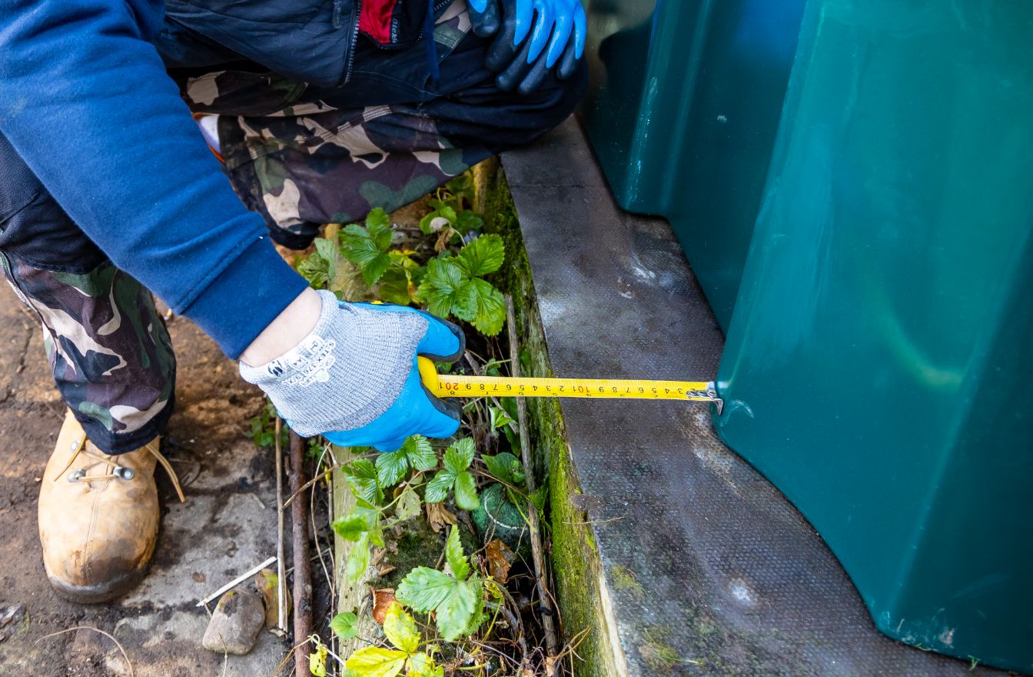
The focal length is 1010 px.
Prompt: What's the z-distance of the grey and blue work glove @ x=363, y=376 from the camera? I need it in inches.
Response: 28.4 inches.

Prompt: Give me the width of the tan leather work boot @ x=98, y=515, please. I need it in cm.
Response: 13.2 centimeters.

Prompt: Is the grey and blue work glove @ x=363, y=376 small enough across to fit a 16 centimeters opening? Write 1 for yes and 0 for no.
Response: 1

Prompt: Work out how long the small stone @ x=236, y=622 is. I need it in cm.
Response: 6.4 centimeters.

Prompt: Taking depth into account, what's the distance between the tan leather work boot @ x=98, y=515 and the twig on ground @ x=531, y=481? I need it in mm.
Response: 403 millimeters.

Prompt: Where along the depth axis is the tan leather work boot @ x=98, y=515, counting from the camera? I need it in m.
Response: 0.923 meters.

